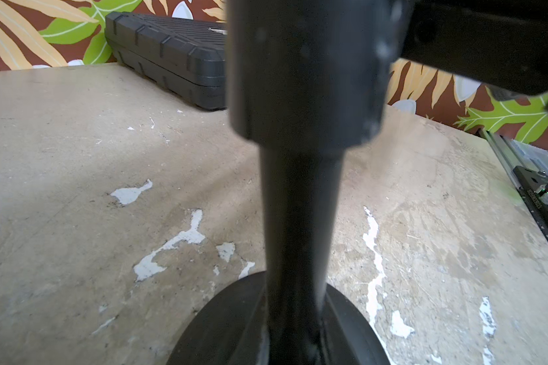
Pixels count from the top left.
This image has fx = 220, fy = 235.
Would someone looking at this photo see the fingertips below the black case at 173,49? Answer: yes
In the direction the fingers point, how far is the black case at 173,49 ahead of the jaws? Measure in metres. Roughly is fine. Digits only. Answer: 0.28
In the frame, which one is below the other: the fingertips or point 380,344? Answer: point 380,344
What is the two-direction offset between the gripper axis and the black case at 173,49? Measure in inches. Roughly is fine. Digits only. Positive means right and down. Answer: -7, -4
